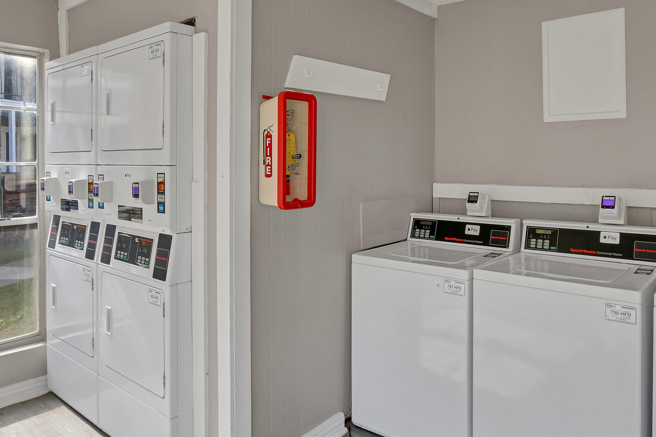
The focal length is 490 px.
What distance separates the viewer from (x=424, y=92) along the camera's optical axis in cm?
314

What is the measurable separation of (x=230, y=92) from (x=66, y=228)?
1.50m

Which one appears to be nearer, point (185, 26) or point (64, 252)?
point (185, 26)

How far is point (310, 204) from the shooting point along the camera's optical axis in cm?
217

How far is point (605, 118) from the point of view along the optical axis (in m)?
2.58

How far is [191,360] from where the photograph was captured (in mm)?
2236

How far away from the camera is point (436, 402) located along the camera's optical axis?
7.57ft

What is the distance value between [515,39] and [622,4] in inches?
22.4

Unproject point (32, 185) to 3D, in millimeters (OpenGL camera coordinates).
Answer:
(-1853, 209, -3152)

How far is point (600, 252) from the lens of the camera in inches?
92.8

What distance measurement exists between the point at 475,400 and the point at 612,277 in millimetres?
801

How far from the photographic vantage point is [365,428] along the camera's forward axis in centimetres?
260

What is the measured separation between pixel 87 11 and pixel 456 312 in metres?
2.67

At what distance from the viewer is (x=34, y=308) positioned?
10.5ft

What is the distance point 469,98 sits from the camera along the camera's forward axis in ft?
10.1

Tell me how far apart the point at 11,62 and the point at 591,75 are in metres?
3.39

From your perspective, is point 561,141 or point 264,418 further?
point 561,141

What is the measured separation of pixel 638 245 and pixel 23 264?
3507 millimetres

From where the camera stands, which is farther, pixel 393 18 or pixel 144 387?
pixel 393 18

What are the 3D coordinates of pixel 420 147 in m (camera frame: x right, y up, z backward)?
(0.60, 0.46, -3.13)

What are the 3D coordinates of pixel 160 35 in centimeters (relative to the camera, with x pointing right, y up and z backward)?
(-72, 79, -213)
